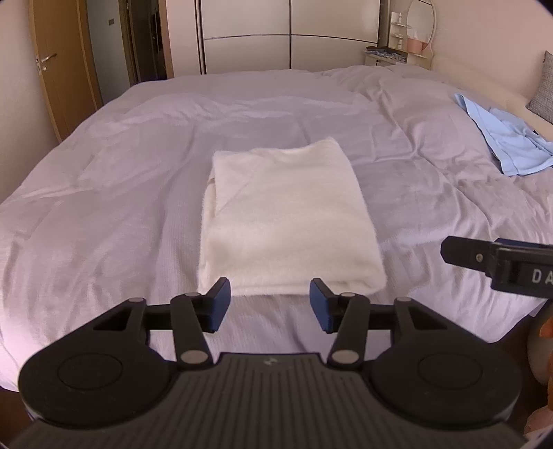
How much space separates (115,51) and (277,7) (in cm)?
207.4

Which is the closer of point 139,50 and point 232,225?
point 232,225

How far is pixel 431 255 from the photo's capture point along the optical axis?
334 mm

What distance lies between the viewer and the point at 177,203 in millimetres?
428

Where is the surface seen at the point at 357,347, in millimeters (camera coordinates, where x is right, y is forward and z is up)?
(24, 64, -35)

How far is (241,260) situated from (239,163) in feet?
0.541

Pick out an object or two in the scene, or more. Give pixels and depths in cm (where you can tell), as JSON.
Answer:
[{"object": "crumpled light blue shirt", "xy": [508, 138]}, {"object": "white fluffy garment", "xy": [287, 217], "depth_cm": 31.3}, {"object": "white sliding wardrobe", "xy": [291, 35], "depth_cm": 179.9}, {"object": "grey pillow", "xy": [544, 89]}, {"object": "lilac bedspread", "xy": [103, 180], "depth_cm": 50.1}, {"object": "round mirror", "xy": [411, 41]}]

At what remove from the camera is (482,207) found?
16.52 inches

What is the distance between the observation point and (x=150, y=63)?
9.329 feet

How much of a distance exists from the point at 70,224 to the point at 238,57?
2.112 m

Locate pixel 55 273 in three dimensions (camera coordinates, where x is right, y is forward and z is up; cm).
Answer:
(-34.5, 29.8, -7.9)

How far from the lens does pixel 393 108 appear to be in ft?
2.488

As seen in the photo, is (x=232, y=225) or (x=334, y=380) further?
(x=232, y=225)

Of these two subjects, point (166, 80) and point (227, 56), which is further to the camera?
point (227, 56)

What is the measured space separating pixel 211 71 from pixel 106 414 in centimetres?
242.4

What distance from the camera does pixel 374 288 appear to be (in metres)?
0.295

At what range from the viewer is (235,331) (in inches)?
10.61

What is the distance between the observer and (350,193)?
0.348 m
